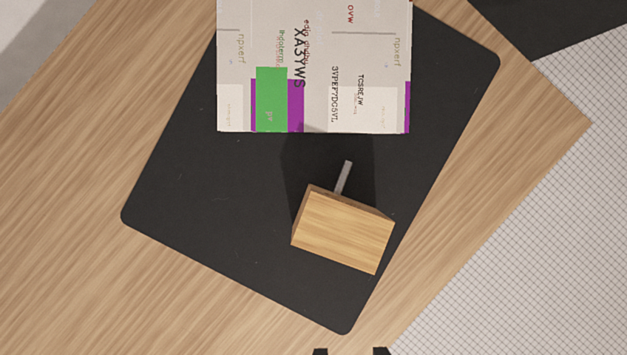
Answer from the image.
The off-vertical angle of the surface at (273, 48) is 90 degrees.
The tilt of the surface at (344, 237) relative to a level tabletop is 0 degrees.
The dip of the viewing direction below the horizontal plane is 86 degrees.
